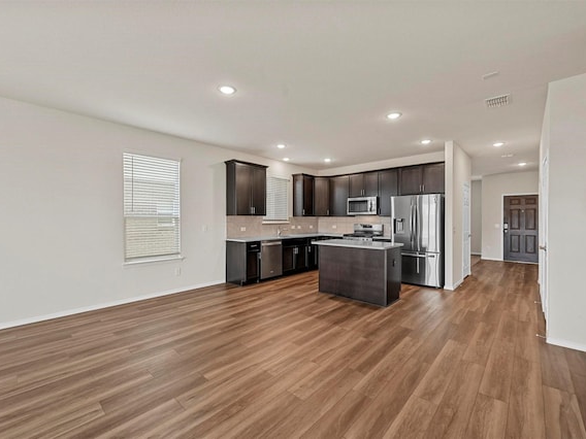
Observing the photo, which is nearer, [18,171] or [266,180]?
[18,171]

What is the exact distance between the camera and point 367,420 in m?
1.85

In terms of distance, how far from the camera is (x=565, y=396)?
7.09 feet

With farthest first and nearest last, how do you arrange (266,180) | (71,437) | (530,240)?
(530,240)
(266,180)
(71,437)

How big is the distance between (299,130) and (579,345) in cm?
432

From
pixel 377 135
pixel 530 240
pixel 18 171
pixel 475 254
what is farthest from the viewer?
pixel 475 254

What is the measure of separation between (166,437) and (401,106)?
13.2ft

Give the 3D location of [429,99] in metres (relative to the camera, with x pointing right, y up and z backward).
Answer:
(1.65, 1.46, -3.34)

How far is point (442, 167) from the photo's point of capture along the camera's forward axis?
18.3ft

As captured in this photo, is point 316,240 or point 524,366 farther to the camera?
point 316,240

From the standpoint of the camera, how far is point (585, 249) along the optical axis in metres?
2.83

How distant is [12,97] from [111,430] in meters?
3.92

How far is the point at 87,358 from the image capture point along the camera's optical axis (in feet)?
8.63

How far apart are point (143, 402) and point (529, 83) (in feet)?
15.5

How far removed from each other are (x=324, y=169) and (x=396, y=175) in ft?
8.15

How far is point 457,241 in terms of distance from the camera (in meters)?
5.60

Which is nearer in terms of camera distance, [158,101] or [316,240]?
[158,101]

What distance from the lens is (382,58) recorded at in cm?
248

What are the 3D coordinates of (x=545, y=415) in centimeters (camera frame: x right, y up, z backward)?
(175, -136, -194)

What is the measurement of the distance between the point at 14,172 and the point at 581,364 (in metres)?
6.50

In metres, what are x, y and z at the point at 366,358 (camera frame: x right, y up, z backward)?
(0.72, -1.35, -2.69)

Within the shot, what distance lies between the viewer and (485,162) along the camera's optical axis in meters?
7.14

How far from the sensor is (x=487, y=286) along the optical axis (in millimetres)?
5581
